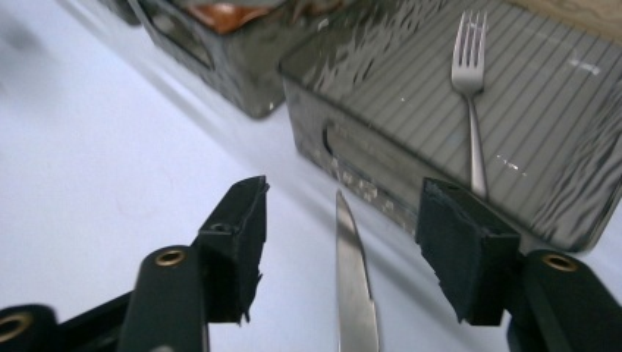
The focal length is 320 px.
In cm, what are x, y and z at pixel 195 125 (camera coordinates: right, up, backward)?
(-8.8, 3.9, -24.6)

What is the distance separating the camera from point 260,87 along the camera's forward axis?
0.219 m

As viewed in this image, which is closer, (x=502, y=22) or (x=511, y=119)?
(x=511, y=119)

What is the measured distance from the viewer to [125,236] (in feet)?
0.678

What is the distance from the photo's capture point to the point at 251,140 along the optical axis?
0.235m

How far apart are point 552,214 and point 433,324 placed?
0.288 ft

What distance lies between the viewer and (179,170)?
0.227 m

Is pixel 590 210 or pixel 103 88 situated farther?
pixel 103 88

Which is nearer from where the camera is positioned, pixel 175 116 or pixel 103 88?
pixel 175 116

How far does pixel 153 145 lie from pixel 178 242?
83mm

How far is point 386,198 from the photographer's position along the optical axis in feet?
0.594

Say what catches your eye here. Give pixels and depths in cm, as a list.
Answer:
- blade (354,282): 18.0 cm

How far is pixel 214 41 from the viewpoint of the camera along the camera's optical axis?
0.186 m

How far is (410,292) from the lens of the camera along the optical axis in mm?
176

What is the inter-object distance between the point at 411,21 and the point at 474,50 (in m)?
0.056

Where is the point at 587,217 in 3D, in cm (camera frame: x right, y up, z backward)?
(11.1, -1.7, -12.7)

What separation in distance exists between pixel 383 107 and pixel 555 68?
141mm

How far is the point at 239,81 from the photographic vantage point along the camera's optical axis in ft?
0.686
